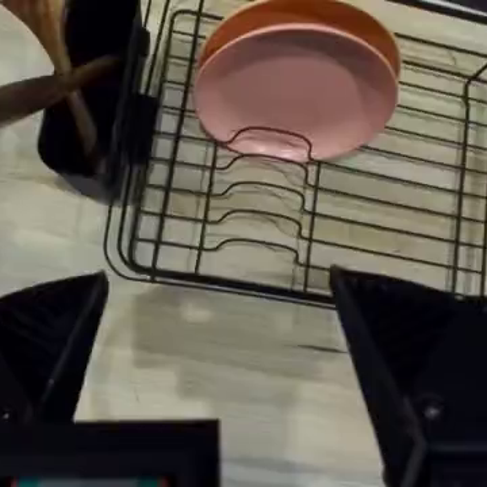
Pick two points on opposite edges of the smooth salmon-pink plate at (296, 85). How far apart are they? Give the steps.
True size ≈ 17.3 cm
Edges: (194, 91), (397, 91)
Apparent size = 397 − 194 = 203 px
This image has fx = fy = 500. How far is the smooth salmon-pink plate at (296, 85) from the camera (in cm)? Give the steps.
Distance from the camera = focal length × true size / apparent size = 500 × 17.3 / 203 = 42.6 cm
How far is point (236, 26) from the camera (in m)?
0.38
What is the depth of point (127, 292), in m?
0.48
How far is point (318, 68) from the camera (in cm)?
41.4
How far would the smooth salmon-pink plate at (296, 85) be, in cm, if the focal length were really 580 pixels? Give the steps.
Distance from the camera = focal length × true size / apparent size = 580 × 17.3 / 203 = 49.4 cm
